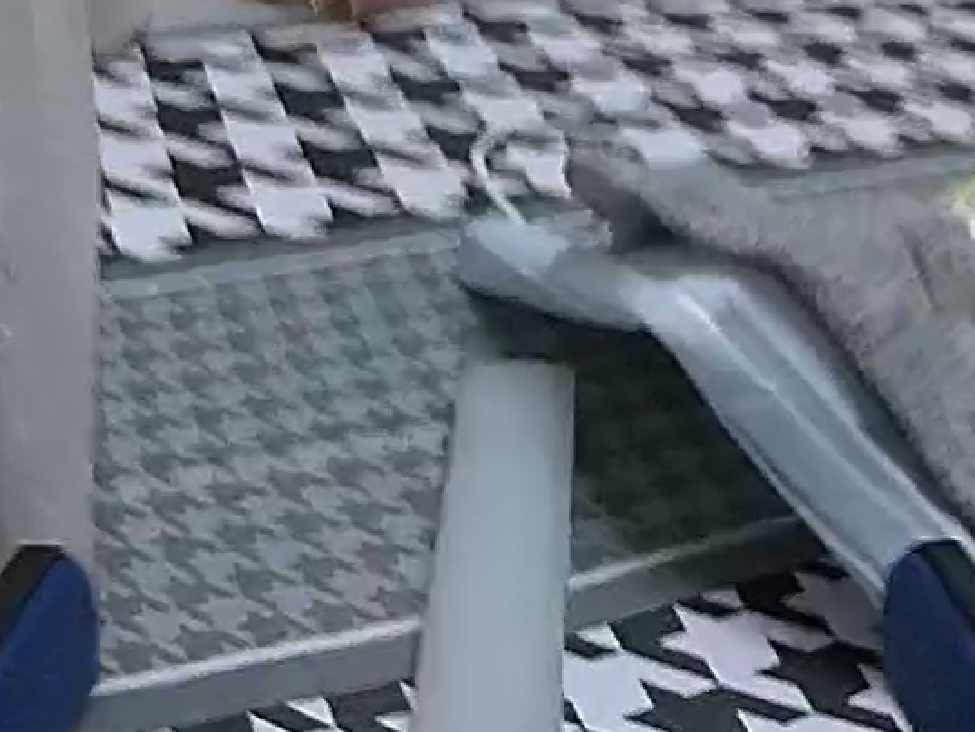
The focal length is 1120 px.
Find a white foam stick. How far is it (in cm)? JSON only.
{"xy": [492, 707], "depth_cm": 15.5}
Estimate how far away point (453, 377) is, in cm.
23.0
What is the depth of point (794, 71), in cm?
36.7
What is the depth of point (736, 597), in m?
0.187
